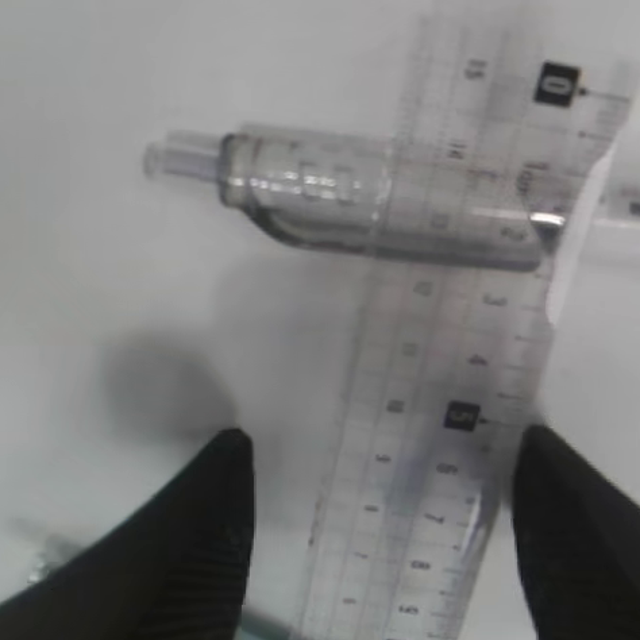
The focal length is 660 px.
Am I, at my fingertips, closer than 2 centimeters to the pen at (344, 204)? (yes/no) No.
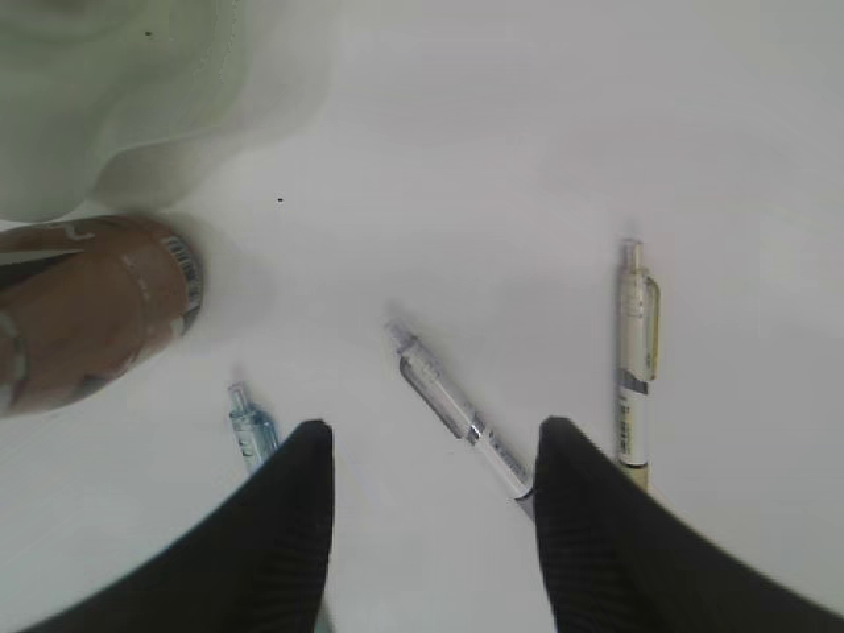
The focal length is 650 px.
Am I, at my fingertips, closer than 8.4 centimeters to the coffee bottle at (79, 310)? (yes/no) No.
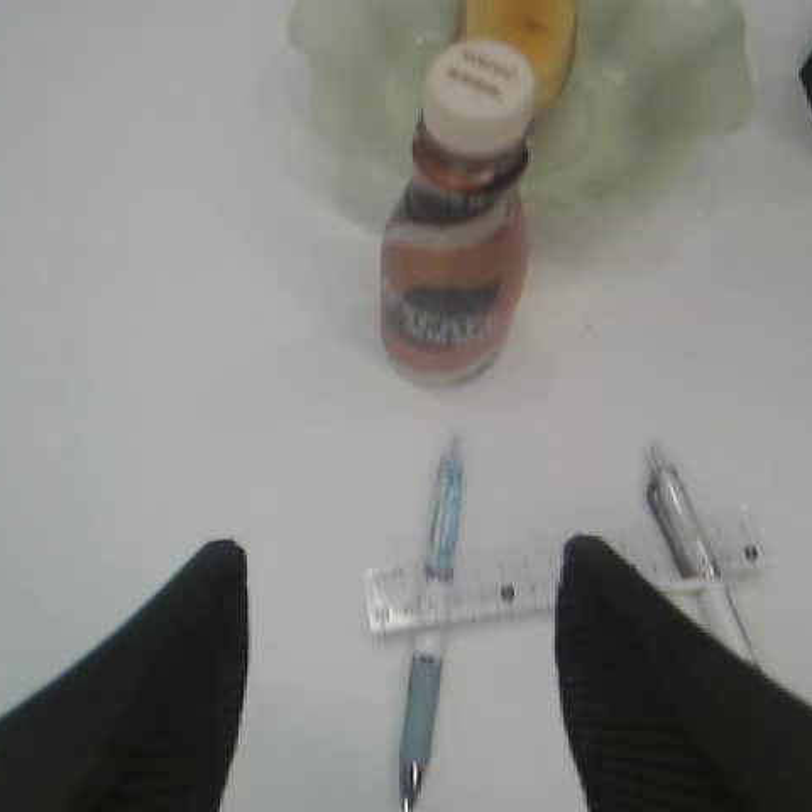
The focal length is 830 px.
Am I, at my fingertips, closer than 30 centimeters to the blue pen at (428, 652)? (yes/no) Yes.
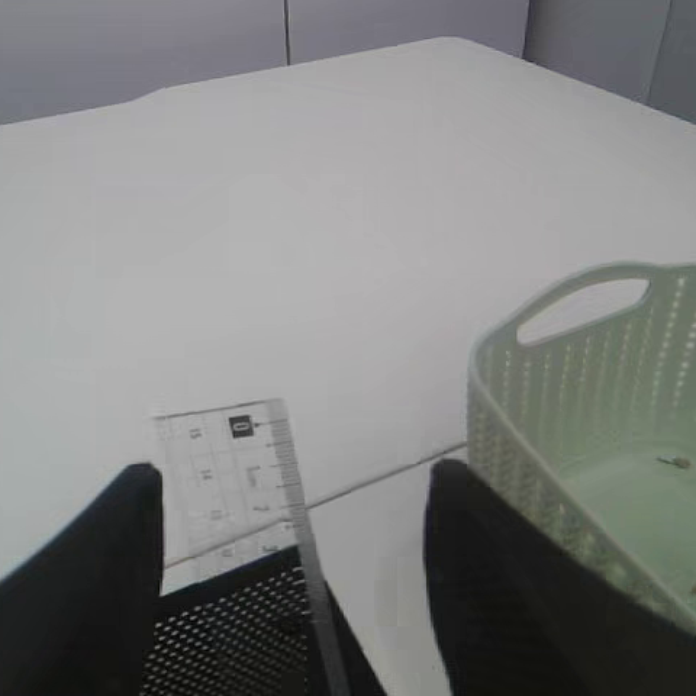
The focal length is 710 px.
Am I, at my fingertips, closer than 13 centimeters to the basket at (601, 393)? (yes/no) No.
